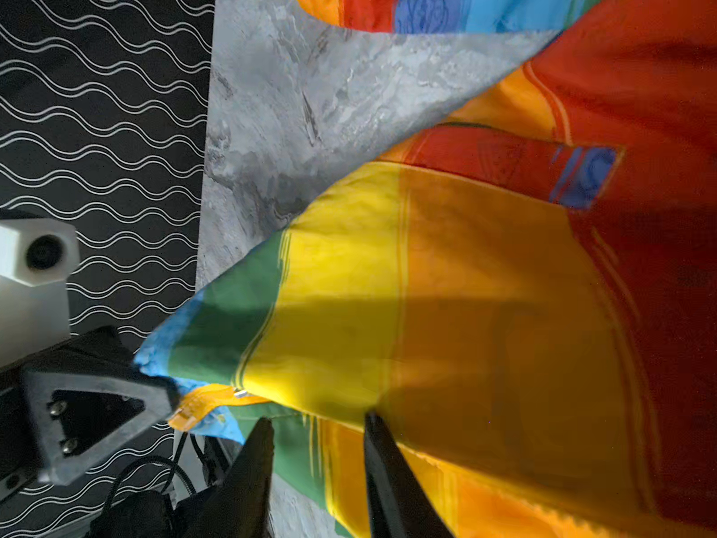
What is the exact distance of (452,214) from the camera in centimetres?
13.6

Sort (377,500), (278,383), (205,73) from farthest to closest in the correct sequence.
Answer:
(205,73)
(278,383)
(377,500)

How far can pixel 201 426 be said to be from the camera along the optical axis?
0.149 meters

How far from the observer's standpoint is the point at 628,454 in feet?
0.295

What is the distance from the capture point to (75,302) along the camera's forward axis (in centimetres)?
43.0

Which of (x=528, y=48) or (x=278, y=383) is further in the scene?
(x=528, y=48)

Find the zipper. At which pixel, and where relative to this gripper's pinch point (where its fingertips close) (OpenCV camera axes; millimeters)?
(201, 405), offset (-63, 14, 46)

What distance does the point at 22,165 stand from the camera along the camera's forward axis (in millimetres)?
350

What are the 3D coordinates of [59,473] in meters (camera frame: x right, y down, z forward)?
(-0.142, 0.092, 0.127)

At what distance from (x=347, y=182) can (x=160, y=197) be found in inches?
18.73

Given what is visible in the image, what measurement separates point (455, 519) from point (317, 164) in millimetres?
227

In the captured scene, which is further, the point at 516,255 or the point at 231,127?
the point at 231,127

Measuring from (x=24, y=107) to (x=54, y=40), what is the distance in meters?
0.094

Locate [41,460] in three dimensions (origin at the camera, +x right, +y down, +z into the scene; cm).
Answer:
(-15.3, 8.7, 12.7)

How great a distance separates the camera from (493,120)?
142mm

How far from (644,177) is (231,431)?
194mm

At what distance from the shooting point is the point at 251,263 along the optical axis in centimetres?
15.2

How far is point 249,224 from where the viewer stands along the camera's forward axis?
1.142 ft
